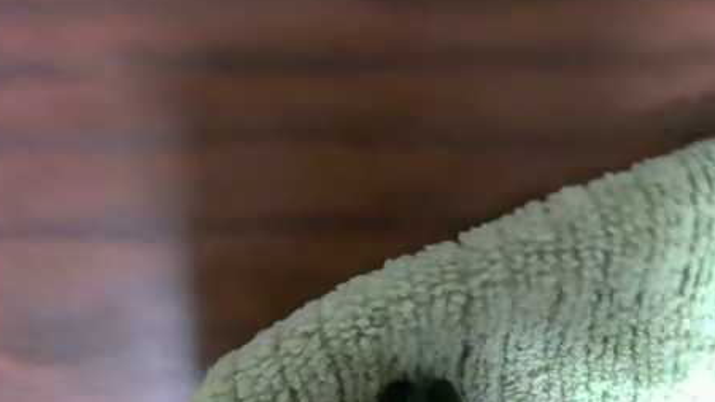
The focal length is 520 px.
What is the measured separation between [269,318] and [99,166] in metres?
0.037

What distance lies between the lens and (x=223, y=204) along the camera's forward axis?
89 millimetres

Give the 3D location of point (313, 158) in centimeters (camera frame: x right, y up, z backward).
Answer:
(-0.7, 0.7, -8.7)

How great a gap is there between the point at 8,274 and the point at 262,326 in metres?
0.042

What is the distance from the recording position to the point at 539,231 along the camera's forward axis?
86 millimetres

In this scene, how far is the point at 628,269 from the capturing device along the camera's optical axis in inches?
3.37

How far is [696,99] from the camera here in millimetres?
85

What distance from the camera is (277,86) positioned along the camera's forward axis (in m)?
0.085

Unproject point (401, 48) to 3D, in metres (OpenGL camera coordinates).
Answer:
(0.007, 0.025, -0.084)

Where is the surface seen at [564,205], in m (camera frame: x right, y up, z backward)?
(0.036, -0.001, -0.086)

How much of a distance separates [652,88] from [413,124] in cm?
4.2

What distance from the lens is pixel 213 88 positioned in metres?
0.086

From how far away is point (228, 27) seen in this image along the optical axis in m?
0.084

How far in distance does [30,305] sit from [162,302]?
0.022 m

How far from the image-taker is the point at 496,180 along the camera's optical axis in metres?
0.088

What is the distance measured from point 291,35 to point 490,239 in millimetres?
47

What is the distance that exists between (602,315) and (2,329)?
0.341ft

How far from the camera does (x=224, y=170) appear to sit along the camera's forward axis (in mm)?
88
